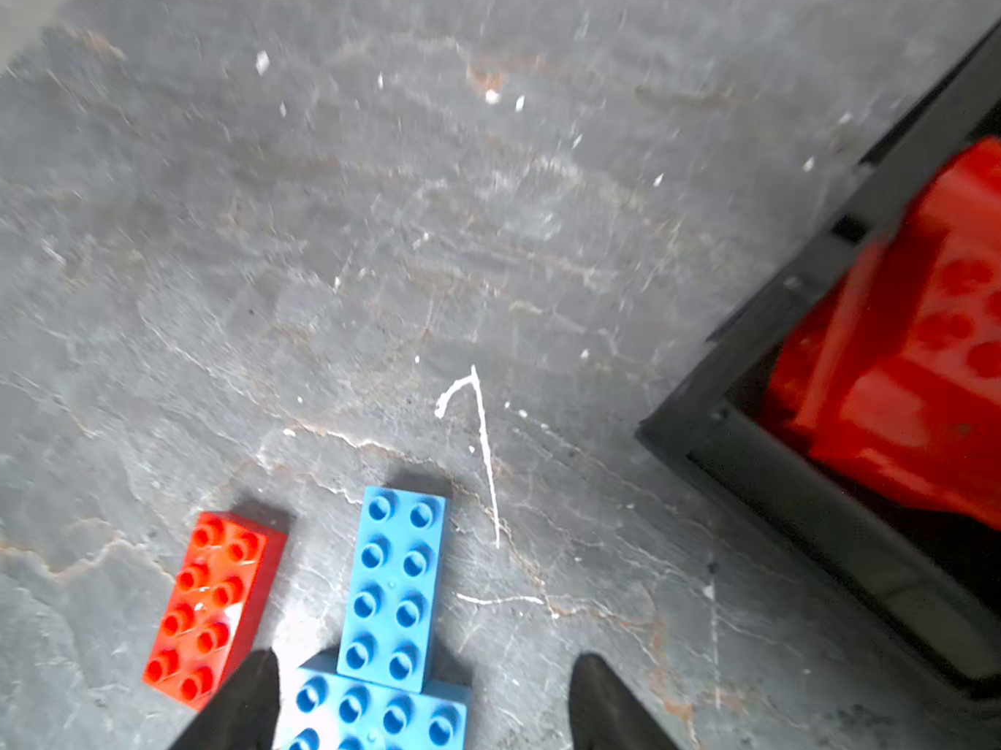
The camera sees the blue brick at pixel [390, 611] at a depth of 7 in.
